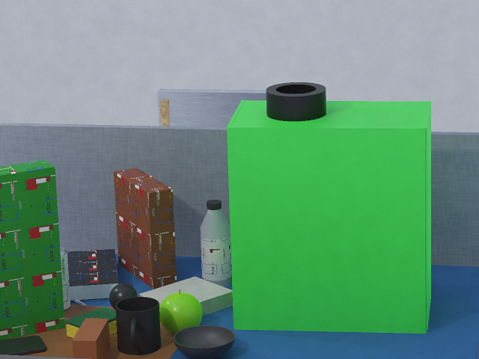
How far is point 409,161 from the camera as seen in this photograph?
3332 mm

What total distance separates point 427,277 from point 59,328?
711 mm

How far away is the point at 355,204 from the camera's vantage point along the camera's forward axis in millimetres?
3369

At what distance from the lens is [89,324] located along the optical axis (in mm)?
3361

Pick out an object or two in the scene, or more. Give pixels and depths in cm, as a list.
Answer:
- bottle (215, 245): 367.5 cm
- bowl (204, 341): 339.2 cm

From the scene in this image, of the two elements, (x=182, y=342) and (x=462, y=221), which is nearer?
(x=182, y=342)

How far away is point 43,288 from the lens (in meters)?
3.47

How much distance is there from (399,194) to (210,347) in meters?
0.45

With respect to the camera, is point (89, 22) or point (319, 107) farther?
point (89, 22)

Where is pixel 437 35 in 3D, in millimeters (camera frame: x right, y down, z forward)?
(716, -521, 6597)

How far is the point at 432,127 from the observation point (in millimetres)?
6698

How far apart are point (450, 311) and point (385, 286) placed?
0.19 m

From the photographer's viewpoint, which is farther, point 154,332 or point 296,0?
point 296,0

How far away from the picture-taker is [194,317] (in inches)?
134.93

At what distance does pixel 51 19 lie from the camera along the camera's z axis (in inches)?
269.16

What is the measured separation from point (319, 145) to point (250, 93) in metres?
2.01

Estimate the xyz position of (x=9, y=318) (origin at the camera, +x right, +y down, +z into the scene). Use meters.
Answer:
(-0.436, 0.264, 3.454)

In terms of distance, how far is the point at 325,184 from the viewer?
11.044 ft
